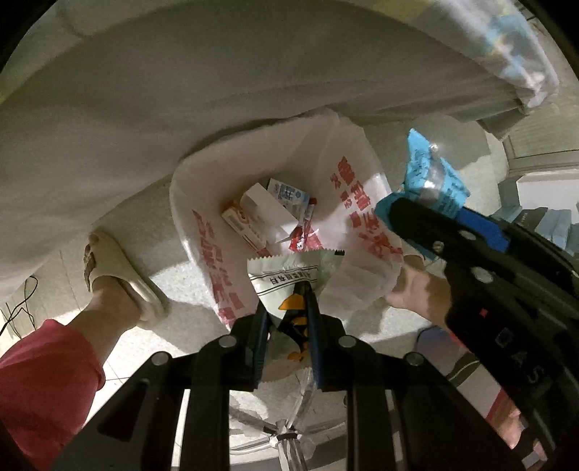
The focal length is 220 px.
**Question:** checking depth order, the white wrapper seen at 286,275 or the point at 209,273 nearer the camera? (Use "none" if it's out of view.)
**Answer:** the white wrapper seen at 286,275

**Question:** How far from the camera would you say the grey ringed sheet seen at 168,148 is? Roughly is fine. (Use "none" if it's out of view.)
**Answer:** none

